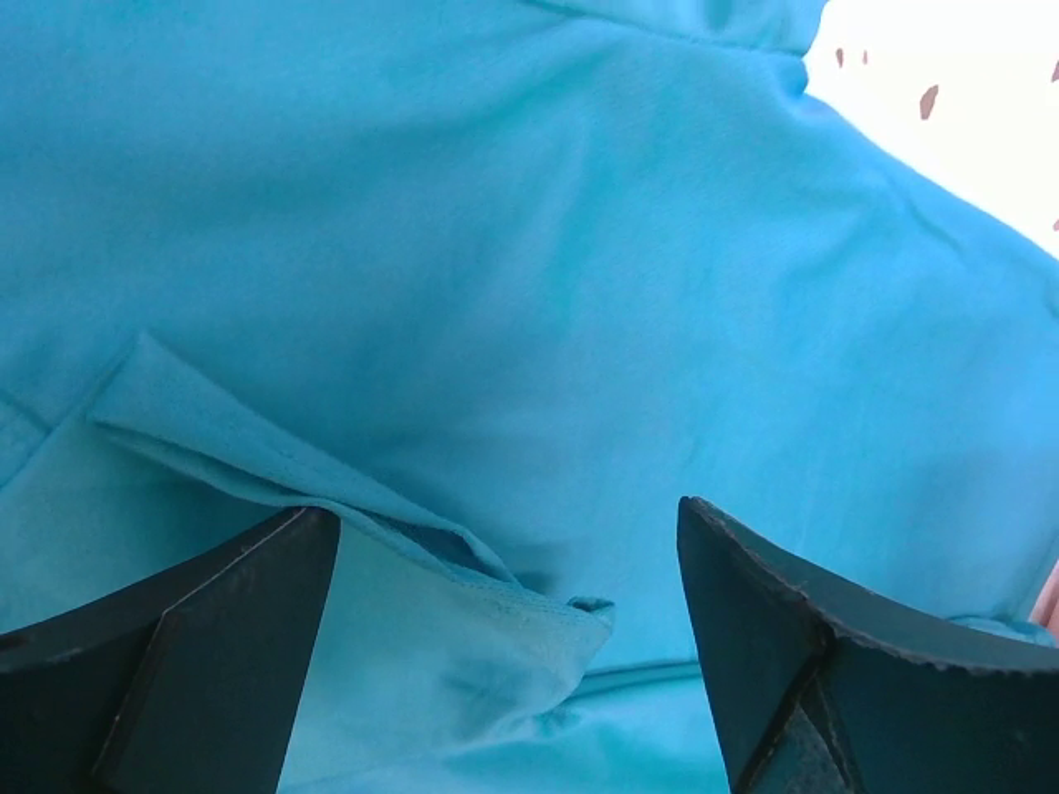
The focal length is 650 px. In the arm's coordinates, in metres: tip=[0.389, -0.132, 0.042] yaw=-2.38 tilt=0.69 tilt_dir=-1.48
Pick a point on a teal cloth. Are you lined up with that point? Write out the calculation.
Teal cloth: pixel (487, 280)
Where the gripper would land, going straight down: (457, 461)
Error right in the picture ≈ 0.009 m
Error up in the picture ≈ 0.048 m
Picture right, in the arm's axes = (cos(yaw), sin(yaw)) = (cos(-2.38), sin(-2.38)) = (-0.724, -0.690)
Picture up, in the arm's axes = (-sin(yaw), cos(yaw)) = (0.690, -0.724)
Move = error right · picture right + error up · picture up = 0.009 · (-0.724, -0.690) + 0.048 · (0.690, -0.724) = (0.027, -0.041) m
Goal = tip + move = (0.389, -0.132) + (0.027, -0.041) = (0.416, -0.173) m
Length of the move = √(0.027² + (-0.041)²) = 0.049 m
Lined up (within 0.02 m)? 0.049 ≥ 0.02, so no
